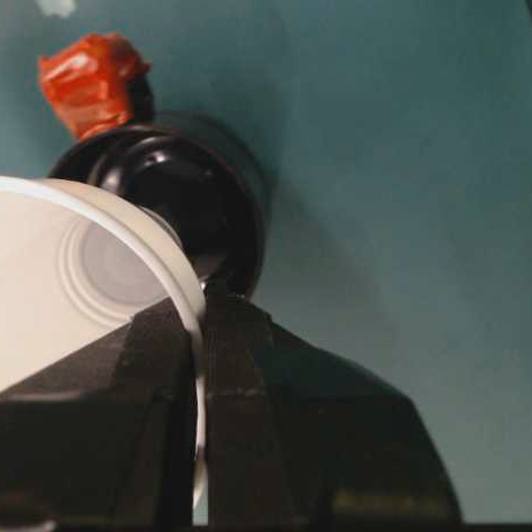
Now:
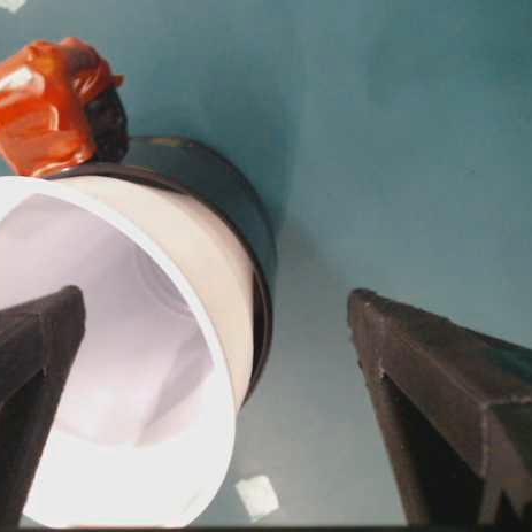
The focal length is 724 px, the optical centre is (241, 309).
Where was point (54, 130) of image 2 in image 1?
[103, 99]
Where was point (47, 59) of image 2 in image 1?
[99, 46]
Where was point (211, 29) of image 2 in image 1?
[219, 30]
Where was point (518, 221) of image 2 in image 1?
[465, 181]
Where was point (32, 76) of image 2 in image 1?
[88, 59]
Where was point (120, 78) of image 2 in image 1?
[148, 66]
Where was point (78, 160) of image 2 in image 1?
[120, 121]
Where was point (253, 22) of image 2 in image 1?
[252, 24]
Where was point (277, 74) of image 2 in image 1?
[271, 65]
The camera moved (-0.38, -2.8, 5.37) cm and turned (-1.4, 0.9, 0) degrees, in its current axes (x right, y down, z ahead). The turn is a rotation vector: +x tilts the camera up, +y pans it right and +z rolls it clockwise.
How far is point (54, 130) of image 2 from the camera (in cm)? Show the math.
Same point in image 1: (103, 99)
Lens distortion: small
With the camera's turn undone = (103, 99) rotated by (1.4, -0.9, 0) degrees = (90, 79)
Disparity in y = 79 - 130 = -51 px
Pixels from centre = 79 - 309 = -230 px
Depth = (focal length * move down - pixels from centre * move ahead) / disparity = (724 * (-2.8) - (-230) * 5.37) / (-51) = (-2027.2 - (-1235.1)) / (-51) = -792.1 / (-51) = 15.5 cm
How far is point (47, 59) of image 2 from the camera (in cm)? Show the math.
Same point in image 1: (99, 46)
Lens distortion: small
With the camera's turn undone = (99, 46) rotated by (1.4, -0.9, 0) degrees = (86, 25)
Disparity in x = 86 - 47 = 39 px
Pixels from centre = 86 - 241 = -155 px
Depth = (focal length * move right - pixels from centre * move ahead) / disparity = (724 * (-0.38) - (-155) * 5.37) / 39 = (-275.12 - (-832.35)) / 39 = 557.23 / 39 = 14.3 cm
